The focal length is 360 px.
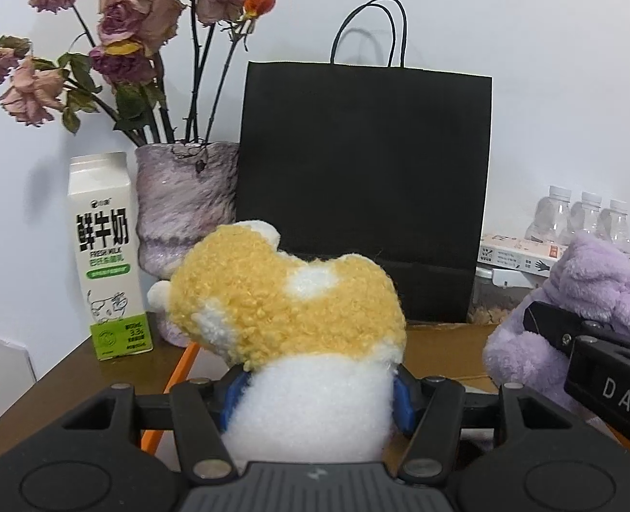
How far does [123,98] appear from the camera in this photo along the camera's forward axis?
12.98 inches

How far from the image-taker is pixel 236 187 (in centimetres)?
35.9

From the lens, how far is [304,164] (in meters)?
0.35

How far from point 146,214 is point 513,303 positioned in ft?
1.40

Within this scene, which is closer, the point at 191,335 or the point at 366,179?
the point at 191,335

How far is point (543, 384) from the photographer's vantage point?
0.12 meters

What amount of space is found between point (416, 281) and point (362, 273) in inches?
9.71

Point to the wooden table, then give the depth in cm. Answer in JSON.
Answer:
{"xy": [55, 388], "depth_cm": 29.6}

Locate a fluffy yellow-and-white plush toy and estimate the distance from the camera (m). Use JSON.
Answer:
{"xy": [292, 311], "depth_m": 0.119}

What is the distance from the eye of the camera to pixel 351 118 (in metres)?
0.33

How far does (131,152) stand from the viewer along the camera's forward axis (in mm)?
466

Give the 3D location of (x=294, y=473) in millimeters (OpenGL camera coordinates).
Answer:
(-4, -39, -56)

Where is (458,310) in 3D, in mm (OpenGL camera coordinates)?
(153, -57, -362)

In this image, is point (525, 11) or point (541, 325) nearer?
point (541, 325)

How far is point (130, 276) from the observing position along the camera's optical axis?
0.36 meters

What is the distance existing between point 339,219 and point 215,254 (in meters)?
0.23

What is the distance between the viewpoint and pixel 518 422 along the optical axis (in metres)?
0.07

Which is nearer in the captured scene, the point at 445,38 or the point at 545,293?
the point at 545,293

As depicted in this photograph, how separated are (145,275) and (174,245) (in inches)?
2.61
